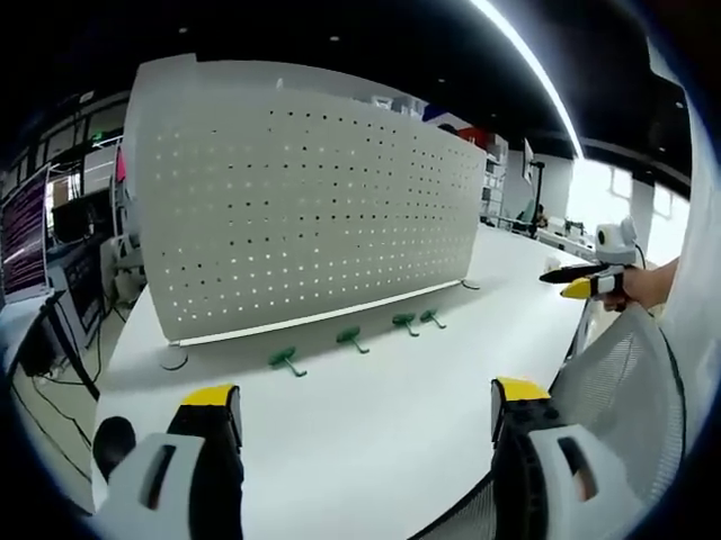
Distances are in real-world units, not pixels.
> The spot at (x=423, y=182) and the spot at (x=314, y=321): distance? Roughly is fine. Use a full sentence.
The spot at (x=423, y=182) and the spot at (x=314, y=321) sit about 0.33 meters from each other.
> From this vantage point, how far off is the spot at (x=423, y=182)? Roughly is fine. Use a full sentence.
The distance from the camera to the spot at (x=423, y=182) is 0.43 meters.
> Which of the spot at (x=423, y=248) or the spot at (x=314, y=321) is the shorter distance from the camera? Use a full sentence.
Between the spot at (x=314, y=321) and the spot at (x=423, y=248), the nearer to the camera turns out to be the spot at (x=314, y=321).
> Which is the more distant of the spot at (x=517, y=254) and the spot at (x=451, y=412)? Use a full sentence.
Ranking the spot at (x=517, y=254) and the spot at (x=451, y=412) by depth, the farther comes out as the spot at (x=517, y=254).
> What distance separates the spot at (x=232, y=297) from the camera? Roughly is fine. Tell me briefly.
The spot at (x=232, y=297) is at a depth of 0.32 meters.
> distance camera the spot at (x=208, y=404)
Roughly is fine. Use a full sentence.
The distance from the camera to the spot at (x=208, y=404) is 0.07 meters.
